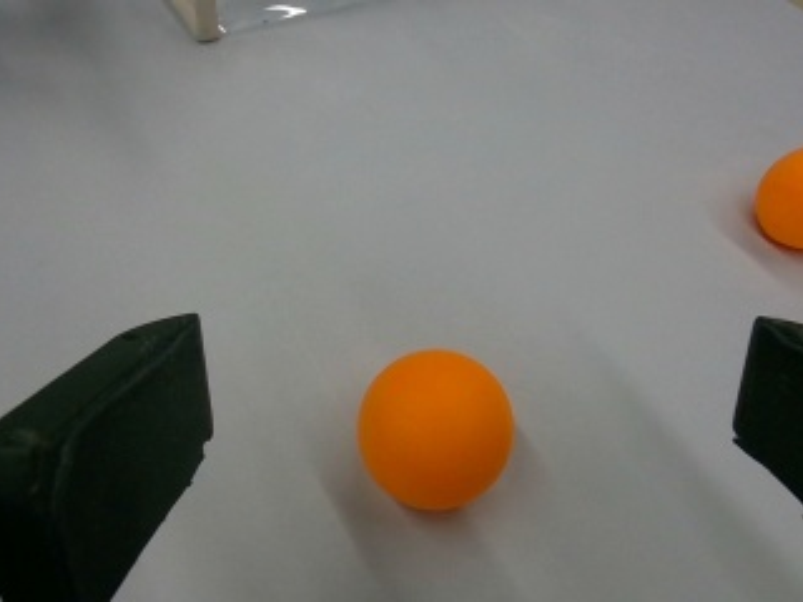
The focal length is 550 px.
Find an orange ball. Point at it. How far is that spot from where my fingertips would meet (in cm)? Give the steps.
Where the fingertips would meet: at (468, 331), depth: about 11.2 cm
Orange ball: at (435, 432), depth: about 12.4 cm
Ahead = object depth - fingertip depth = 12.4 - 11.2 = 1.2 cm
Right of the fingertips: about -0.7 cm
Down from the fingertips: about 2.4 cm
Total distance = sqrt(ahead^2 + right^2 + down^2) = sqrt(1.2^2 + (-0.7)^2 + 2.4^2) = 2.8 cm
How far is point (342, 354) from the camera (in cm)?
17.2
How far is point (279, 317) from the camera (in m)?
0.177
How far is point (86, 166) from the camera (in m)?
0.204
